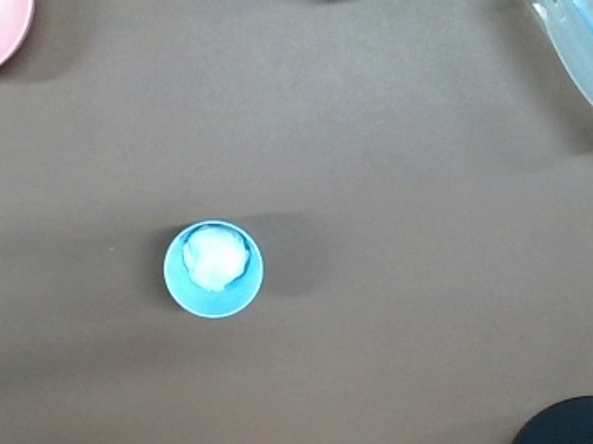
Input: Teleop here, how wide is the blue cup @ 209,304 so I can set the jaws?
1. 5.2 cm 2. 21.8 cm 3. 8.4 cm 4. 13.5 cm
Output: 3
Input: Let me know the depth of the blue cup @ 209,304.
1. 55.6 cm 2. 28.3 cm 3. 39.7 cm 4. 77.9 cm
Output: 1
